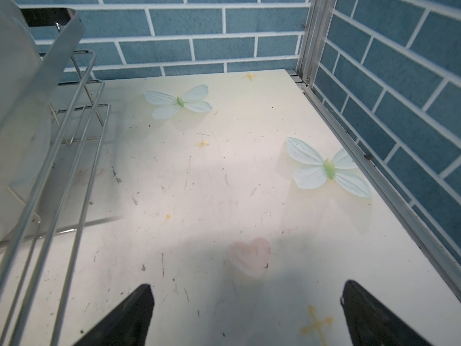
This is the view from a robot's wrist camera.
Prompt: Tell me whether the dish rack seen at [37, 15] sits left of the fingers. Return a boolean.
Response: True

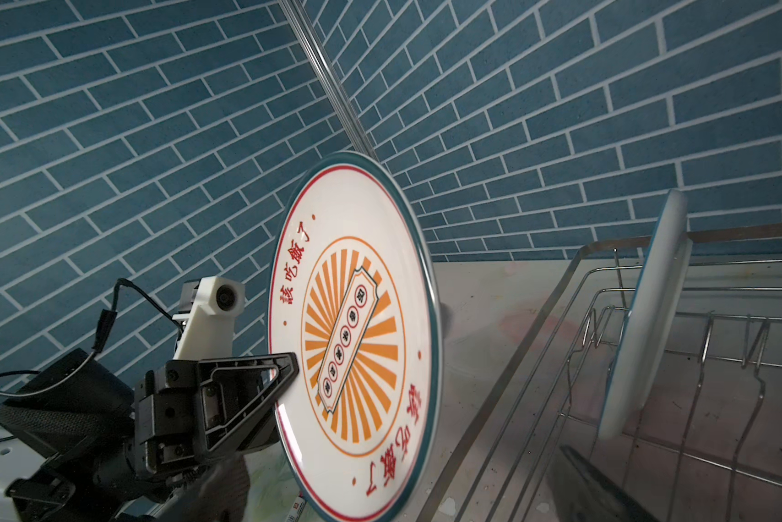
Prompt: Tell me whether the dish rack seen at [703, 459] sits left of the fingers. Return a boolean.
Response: False

